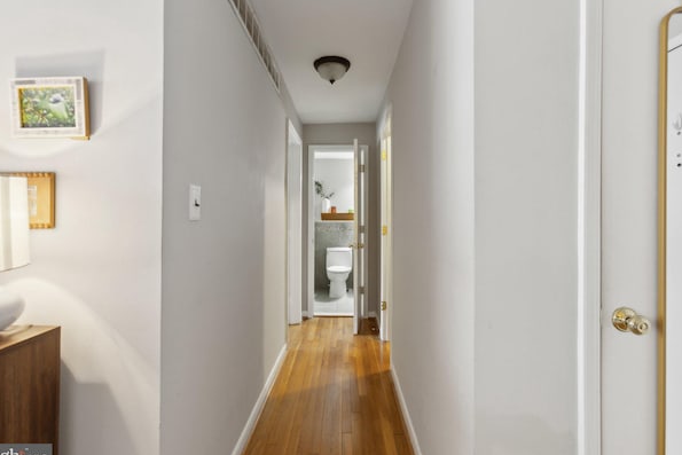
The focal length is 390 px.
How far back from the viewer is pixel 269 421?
2406 millimetres

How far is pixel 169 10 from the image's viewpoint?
122 cm

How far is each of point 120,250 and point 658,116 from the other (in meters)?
1.61

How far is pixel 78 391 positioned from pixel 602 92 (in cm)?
182

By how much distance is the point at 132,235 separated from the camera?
47.2 inches

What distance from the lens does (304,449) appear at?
6.92ft

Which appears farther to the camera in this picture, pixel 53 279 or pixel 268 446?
pixel 268 446

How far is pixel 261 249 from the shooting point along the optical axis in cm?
257

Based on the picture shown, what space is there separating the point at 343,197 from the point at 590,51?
234 inches

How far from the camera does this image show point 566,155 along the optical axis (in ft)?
3.71

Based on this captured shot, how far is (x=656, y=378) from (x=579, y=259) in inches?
15.1

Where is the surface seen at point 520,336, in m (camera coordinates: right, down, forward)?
(0.53, 0.32, 1.13)

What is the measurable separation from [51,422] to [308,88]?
312 cm

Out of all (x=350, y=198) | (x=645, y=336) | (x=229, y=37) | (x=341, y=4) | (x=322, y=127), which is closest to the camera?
(x=645, y=336)

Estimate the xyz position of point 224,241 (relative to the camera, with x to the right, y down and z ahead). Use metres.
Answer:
(-0.54, 0.06, 1.77)

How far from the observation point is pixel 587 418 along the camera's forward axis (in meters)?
1.11

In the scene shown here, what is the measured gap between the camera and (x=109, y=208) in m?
1.21

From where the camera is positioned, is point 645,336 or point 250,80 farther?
point 250,80

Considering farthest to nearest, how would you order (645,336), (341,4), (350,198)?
(350,198) > (341,4) > (645,336)

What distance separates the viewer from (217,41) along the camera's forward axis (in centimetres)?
166

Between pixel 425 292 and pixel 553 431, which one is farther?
pixel 425 292

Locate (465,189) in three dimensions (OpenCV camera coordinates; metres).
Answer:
(0.39, -0.12, 1.21)

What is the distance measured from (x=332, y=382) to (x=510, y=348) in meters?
2.11
